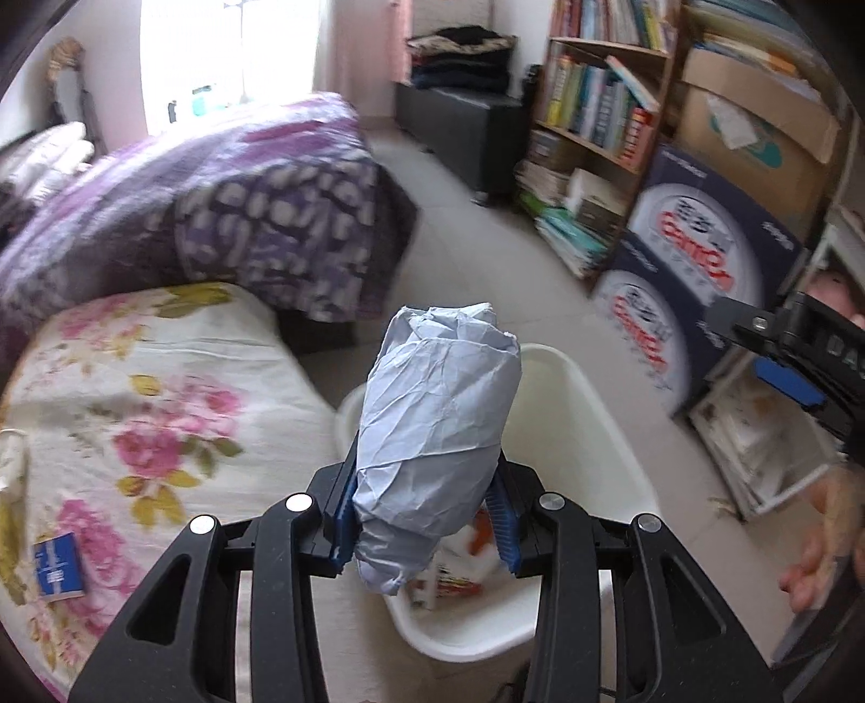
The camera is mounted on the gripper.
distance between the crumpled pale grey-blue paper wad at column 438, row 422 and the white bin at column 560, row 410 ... 274 millimetres.
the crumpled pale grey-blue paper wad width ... 39 millimetres.
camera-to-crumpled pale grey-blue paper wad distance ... 82 millimetres.
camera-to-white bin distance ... 318 millimetres.
